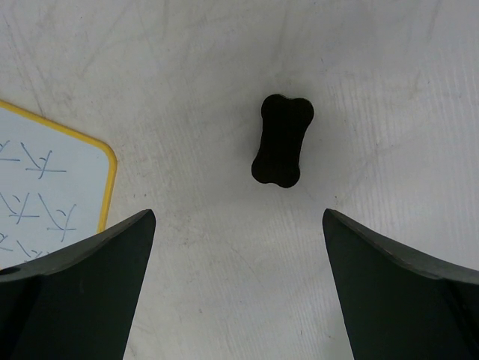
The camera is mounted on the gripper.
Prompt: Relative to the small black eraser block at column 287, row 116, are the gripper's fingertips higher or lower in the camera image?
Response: Lower

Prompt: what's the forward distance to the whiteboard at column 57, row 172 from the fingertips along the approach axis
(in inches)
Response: 5 in

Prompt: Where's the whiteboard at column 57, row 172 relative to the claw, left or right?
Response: Left

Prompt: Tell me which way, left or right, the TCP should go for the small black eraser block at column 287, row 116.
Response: Right

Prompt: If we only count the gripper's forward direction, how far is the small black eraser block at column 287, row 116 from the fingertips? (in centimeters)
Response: 10 cm

